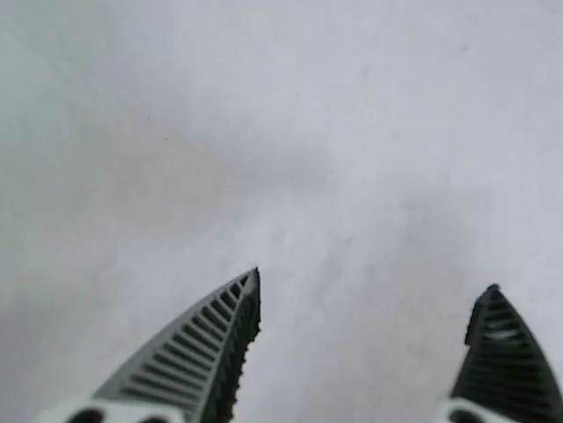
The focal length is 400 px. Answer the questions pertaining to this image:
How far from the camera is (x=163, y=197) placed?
164 mm

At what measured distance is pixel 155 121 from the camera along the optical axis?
0.166 m

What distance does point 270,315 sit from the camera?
6.59 inches

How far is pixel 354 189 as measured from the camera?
0.179m

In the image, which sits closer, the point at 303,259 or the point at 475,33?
the point at 303,259

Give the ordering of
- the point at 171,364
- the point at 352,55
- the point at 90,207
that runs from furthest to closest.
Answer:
the point at 352,55
the point at 90,207
the point at 171,364

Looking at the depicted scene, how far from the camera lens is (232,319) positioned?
101mm

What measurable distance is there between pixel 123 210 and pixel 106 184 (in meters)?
0.012

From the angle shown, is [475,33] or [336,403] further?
[475,33]

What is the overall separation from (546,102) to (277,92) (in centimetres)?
14.0

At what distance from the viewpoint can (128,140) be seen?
0.537 feet

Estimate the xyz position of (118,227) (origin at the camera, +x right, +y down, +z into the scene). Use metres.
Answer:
(-0.061, 0.008, 0.160)

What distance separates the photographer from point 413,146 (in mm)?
186

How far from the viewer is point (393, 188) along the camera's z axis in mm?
182

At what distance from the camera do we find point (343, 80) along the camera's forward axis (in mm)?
182

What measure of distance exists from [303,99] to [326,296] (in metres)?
0.087

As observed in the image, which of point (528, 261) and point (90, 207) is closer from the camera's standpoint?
point (90, 207)

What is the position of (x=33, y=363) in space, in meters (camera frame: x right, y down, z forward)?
(-0.091, 0.060, 0.153)

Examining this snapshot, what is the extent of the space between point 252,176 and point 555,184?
0.152 metres

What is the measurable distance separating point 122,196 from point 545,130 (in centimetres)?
20.5

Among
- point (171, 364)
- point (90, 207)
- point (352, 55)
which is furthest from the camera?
point (352, 55)

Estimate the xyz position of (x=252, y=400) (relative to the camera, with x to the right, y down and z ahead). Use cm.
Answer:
(-0.8, 7.8, 16.3)

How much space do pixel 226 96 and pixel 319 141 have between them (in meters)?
0.045
